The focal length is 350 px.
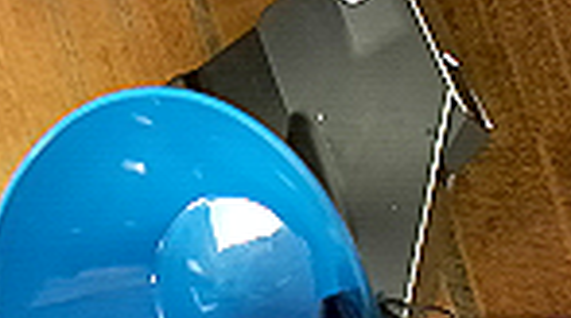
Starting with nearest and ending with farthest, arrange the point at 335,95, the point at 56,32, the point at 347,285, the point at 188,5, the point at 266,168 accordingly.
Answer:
the point at 347,285
the point at 266,168
the point at 335,95
the point at 188,5
the point at 56,32

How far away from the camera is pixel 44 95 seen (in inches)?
56.26

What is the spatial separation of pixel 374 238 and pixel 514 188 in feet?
1.17

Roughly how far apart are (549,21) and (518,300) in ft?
1.73

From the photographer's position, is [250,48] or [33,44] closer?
[250,48]

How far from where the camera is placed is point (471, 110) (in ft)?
1.45

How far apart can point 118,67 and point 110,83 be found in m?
0.07

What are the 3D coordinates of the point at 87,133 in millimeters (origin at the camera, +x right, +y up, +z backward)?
(-83, 11, -150)

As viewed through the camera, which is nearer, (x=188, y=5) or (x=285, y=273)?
(x=285, y=273)

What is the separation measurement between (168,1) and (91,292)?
3.295ft

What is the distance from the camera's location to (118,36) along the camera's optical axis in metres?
1.14

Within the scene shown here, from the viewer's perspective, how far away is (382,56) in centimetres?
46.1

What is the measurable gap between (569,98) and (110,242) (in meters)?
0.72

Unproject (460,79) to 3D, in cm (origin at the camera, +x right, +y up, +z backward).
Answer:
(22.7, 10.4, -44.8)

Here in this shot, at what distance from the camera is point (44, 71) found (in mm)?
1403

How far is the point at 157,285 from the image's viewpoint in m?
0.20

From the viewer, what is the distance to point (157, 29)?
1045 millimetres

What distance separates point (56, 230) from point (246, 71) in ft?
1.66

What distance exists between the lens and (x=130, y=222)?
186 mm

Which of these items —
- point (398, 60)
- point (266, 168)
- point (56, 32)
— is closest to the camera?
point (266, 168)

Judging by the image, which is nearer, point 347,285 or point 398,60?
point 347,285

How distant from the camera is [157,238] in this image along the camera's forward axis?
198 mm

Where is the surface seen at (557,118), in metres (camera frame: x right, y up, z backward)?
(0.479, 0.072, -0.604)
